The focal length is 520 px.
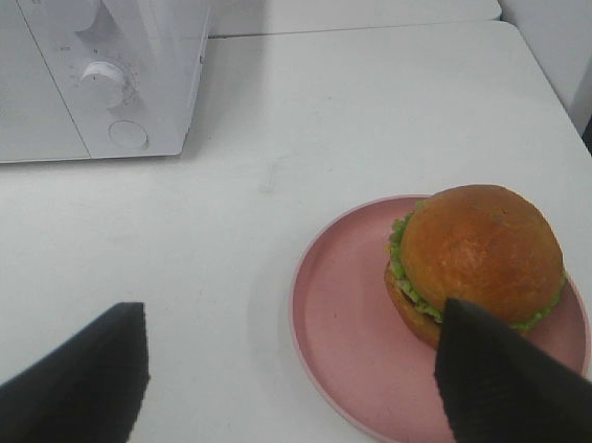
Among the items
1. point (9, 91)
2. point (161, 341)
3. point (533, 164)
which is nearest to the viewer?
point (161, 341)

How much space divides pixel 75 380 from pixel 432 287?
278mm

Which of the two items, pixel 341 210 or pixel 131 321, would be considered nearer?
pixel 131 321

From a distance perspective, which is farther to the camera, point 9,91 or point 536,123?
point 536,123

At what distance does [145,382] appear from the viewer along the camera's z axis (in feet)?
0.404

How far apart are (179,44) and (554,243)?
0.386 meters

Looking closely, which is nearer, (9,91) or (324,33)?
(9,91)

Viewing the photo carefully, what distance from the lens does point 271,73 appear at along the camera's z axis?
628mm

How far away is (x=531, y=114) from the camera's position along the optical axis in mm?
558

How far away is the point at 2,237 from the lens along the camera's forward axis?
1.598 ft

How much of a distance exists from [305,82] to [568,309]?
37.4cm

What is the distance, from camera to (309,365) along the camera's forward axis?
36.8cm

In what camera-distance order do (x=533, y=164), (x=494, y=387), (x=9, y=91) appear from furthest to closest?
(x=533, y=164)
(x=9, y=91)
(x=494, y=387)

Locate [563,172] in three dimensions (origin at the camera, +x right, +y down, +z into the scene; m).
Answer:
(0.254, -0.047, 0.503)

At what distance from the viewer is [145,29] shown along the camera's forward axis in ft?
1.372

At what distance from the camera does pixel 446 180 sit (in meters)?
0.503

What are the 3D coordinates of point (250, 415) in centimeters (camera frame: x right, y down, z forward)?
(-3.2, 13.5, 37.1)

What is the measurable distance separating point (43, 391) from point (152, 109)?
0.427 meters

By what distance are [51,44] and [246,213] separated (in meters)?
0.216

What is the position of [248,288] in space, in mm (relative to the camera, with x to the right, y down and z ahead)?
(-40, 56, 437)

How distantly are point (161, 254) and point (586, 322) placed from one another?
1.101 ft

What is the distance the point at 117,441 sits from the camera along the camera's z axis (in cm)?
10.4

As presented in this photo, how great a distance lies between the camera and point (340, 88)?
1.979 feet
